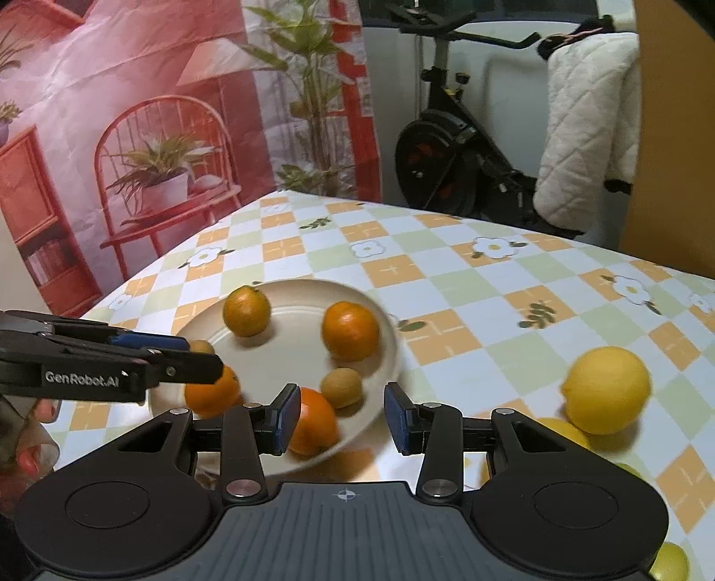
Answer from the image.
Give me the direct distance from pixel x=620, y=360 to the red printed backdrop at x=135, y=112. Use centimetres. 105.8 cm
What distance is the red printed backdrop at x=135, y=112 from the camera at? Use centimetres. 65.0 cm
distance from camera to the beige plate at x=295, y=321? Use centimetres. 29.9 cm
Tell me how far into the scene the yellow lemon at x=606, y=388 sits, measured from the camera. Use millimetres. 146 mm
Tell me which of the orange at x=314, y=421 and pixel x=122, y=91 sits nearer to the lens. The orange at x=314, y=421
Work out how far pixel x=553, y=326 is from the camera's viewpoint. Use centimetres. 25.5 cm
